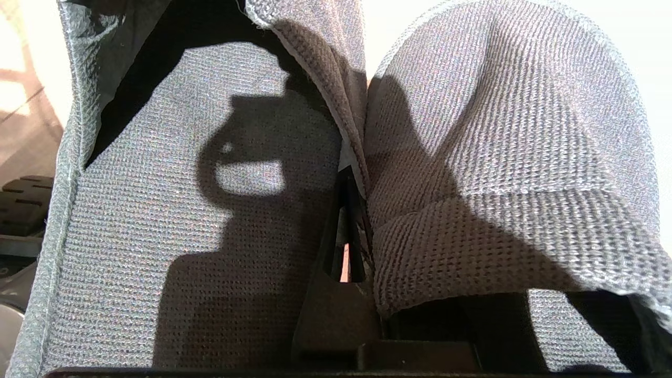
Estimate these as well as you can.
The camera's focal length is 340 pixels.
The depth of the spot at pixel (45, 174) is 447 millimetres.
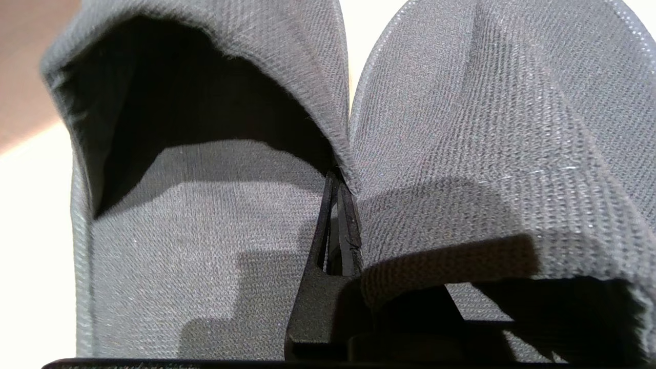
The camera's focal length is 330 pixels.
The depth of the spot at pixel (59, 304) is 159 millimetres.
